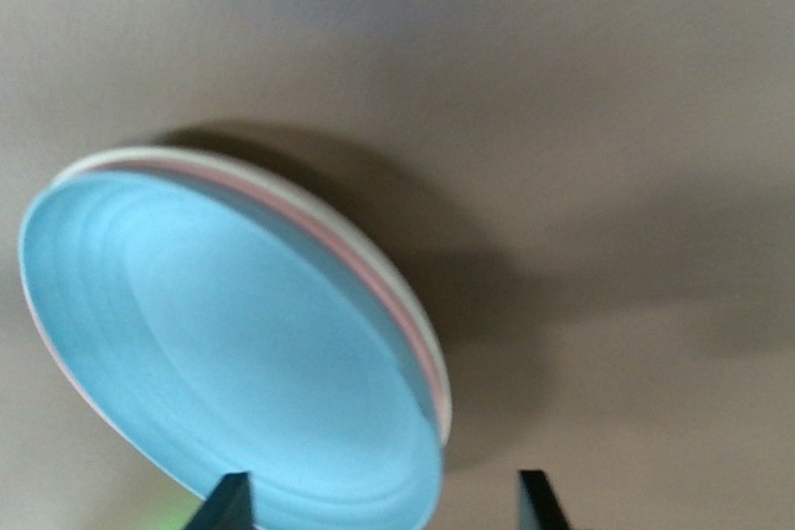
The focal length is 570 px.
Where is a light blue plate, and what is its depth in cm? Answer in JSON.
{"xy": [213, 331], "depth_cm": 25.5}
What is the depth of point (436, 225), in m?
0.20
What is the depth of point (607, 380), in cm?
22.3
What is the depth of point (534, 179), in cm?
18.3
